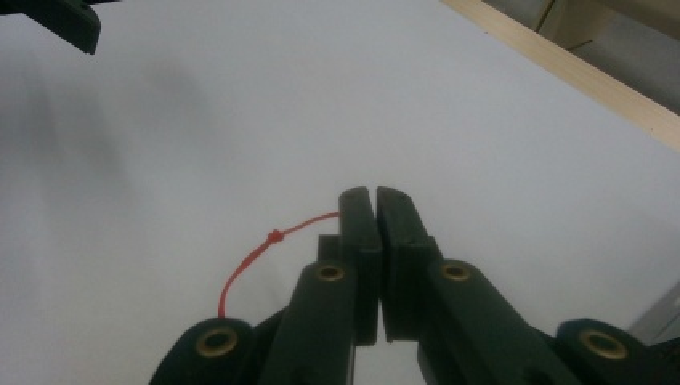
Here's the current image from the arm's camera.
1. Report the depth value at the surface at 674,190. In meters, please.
0.240m
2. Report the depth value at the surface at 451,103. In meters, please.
0.280m
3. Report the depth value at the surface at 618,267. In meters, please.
0.198m
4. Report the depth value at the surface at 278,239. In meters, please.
0.193m
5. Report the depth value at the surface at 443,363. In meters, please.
0.064m
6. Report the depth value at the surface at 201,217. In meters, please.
0.198m
